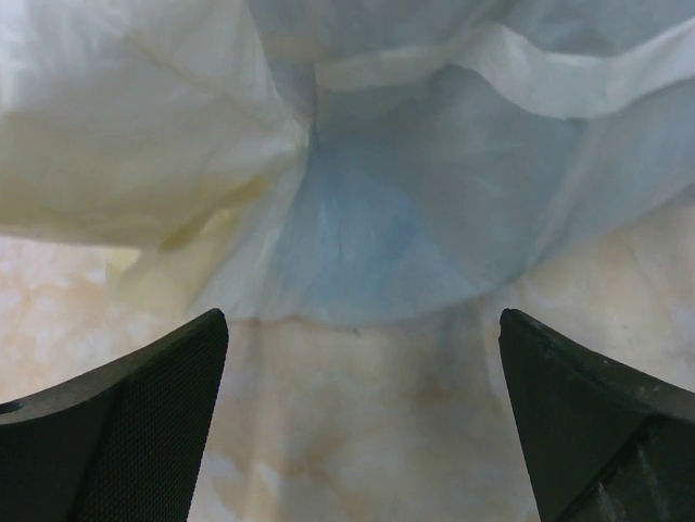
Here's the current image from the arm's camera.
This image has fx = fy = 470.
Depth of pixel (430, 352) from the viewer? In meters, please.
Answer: Around 0.169 meters.
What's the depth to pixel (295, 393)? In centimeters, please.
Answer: Its depth is about 17.3 centimeters.
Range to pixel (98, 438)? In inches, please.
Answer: About 3.1 inches from the camera.
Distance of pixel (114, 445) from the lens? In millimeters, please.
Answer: Close to 84 millimeters.
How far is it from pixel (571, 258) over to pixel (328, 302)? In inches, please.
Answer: About 3.6 inches.
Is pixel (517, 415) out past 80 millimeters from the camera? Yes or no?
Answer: yes
